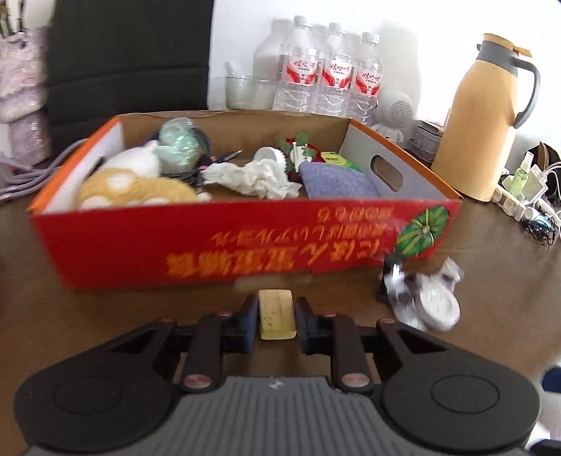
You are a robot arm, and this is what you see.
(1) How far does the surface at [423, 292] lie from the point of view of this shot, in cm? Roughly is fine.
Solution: 19 cm
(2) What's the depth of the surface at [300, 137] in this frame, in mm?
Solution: 327 mm
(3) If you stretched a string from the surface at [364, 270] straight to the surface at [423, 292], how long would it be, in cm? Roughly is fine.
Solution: 5 cm
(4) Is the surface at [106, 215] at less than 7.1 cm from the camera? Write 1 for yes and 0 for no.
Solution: 0
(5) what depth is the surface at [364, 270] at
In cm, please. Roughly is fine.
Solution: 22 cm
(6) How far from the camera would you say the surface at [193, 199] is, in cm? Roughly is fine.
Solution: 19 cm
